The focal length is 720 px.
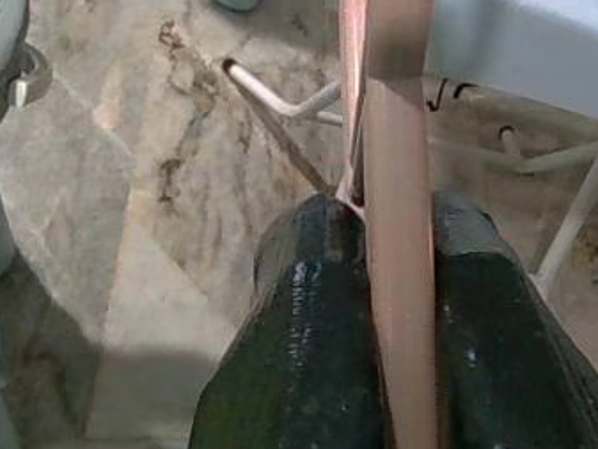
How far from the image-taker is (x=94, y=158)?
936 mm

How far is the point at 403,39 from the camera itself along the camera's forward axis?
2.59 inches

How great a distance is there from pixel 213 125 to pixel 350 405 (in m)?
0.992

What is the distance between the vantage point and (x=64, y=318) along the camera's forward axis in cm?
82.9

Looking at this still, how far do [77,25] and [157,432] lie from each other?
1.941ft

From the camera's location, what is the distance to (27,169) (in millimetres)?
898

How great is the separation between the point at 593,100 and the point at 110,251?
0.702 meters

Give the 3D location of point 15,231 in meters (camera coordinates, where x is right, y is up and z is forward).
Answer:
(-0.335, -0.007, 0.855)

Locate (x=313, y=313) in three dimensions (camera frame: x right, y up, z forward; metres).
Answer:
(0.001, -0.008, 0.064)

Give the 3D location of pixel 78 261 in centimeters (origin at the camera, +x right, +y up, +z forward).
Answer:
(-26.2, -4.3, 86.3)

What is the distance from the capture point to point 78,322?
83.2 cm

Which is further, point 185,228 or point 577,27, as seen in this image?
point 185,228

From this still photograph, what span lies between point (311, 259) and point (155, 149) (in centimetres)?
92.8

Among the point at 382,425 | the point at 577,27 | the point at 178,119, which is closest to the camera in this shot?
the point at 382,425

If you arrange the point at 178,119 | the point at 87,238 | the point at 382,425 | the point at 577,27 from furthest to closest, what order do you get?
the point at 178,119 > the point at 87,238 > the point at 577,27 > the point at 382,425

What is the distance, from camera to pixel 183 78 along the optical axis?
1053 mm

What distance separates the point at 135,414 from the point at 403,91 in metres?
0.801

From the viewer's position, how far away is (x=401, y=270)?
0.214ft

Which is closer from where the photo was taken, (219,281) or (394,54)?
(394,54)

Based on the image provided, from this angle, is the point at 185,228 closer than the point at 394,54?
No

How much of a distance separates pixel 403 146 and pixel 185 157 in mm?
935

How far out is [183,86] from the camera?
104.5 centimetres

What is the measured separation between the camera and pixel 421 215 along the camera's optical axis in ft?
0.219
